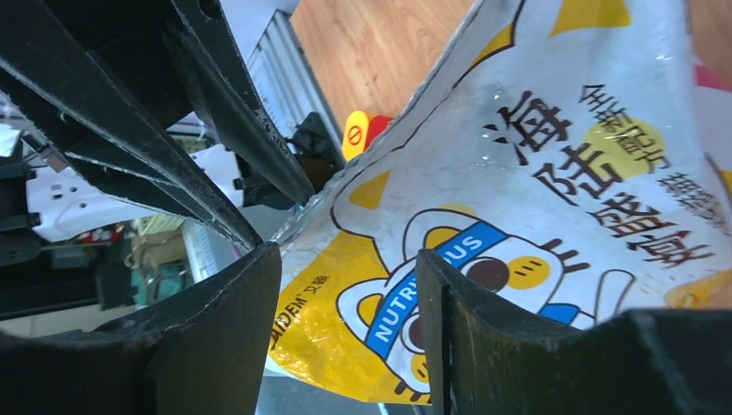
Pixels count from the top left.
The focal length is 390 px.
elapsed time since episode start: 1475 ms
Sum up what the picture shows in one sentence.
A close-up from a gripper camera shows a white and yellow printed plastic package by the dark gripper fingers, with black mechanical parts and a wood-look surface behind.
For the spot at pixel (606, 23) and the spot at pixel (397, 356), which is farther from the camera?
The spot at pixel (397, 356), by depth.
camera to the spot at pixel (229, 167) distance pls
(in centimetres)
I'd estimate 43.4 cm.
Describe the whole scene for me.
A wrist or gripper camera looks past dark fingers at a white and yellow plastic package with Chinese text and a cartoon face. Behind it are a wood-look surface with a small yellow and red object on it, and a black robotic-looking arm or gripper at the upper left. The far background is cluttered and blurry.
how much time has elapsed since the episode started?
1475 ms have elapsed since the episode started.
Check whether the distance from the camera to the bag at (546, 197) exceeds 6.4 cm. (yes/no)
Yes
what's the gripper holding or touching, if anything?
Looks like the white and yellow plastic package
